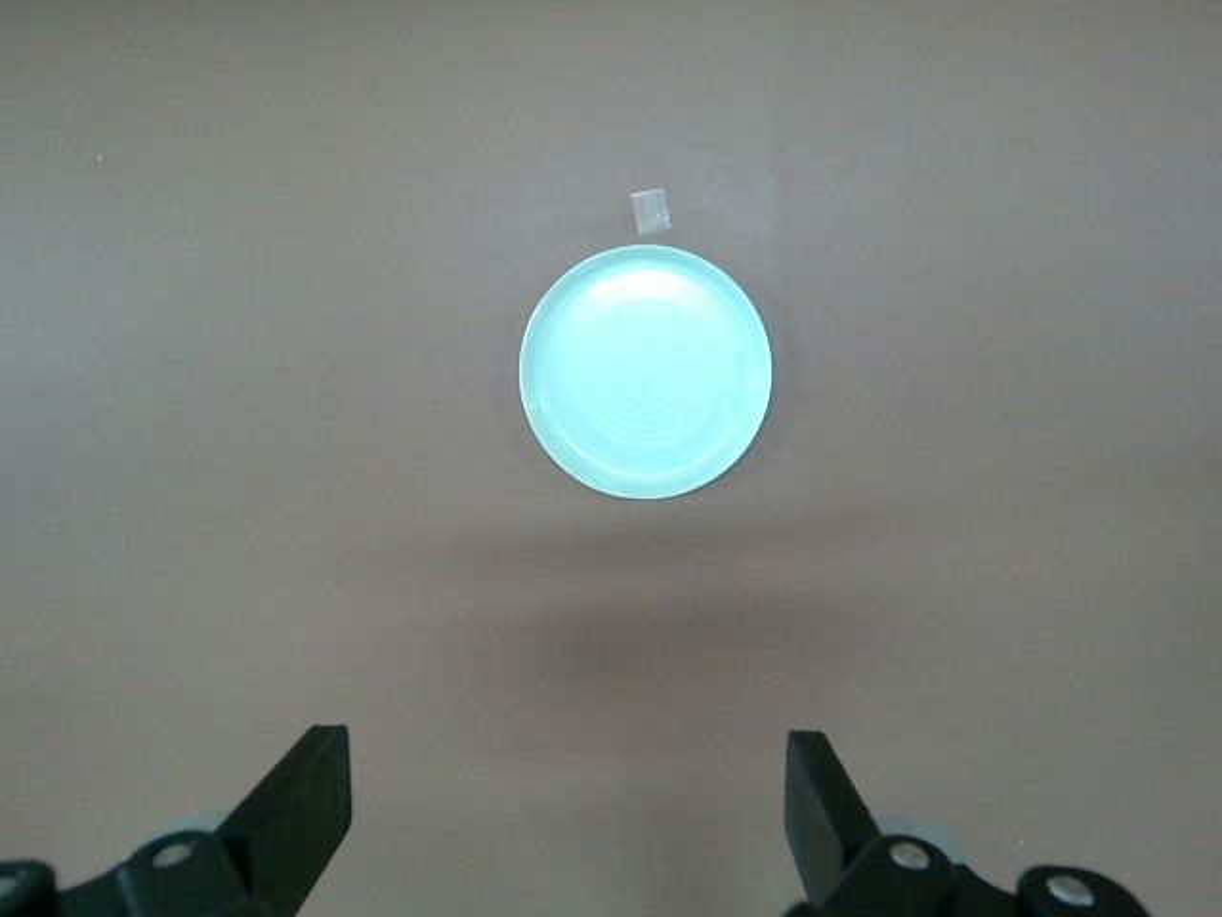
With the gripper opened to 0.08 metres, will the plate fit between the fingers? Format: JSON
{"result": false}
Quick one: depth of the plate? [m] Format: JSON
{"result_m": 0.552}
